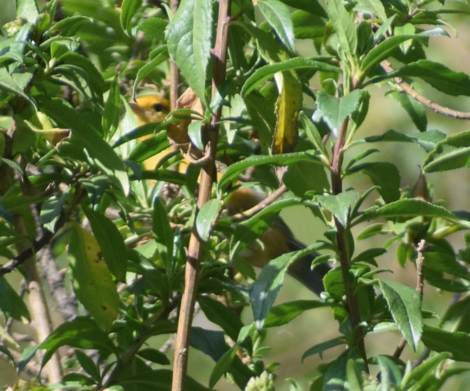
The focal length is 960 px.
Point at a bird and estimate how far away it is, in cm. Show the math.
Position in the image: (241, 203)
Opposite edges: (135, 99), (322, 291)
Size in pixels = sqrt((322 - 135)**2 + (291 - 99)**2) = 268 px
True size ~ 15.0 cm
Distance = focal length * true size / size in pixels = 960 * 15.0 / 268 = 53.7 cm
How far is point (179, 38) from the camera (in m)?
0.307
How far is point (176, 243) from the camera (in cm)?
35.3
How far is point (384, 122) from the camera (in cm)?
69.6
